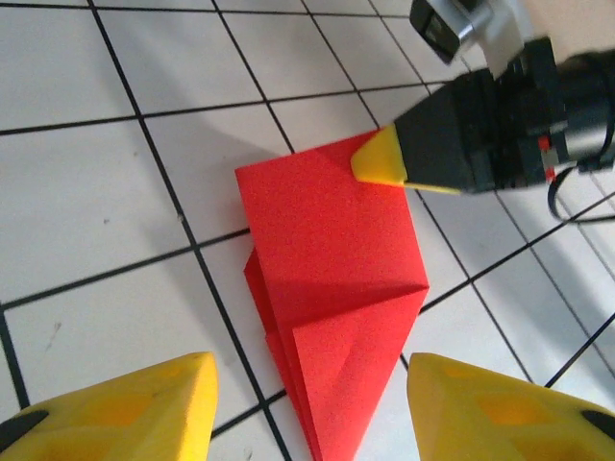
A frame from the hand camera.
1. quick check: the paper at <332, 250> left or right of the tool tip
Right.
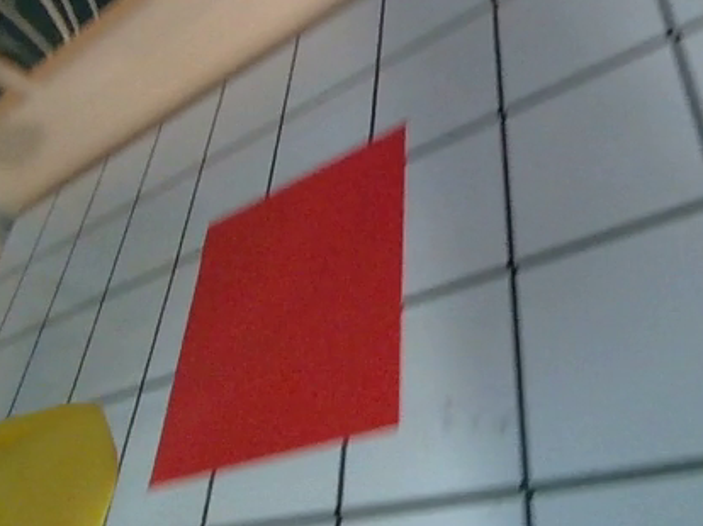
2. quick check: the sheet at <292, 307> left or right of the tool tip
Left.
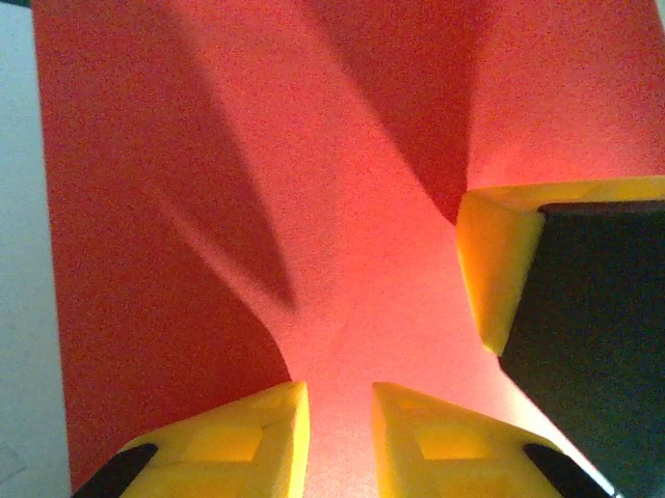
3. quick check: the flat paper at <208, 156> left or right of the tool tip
Left.
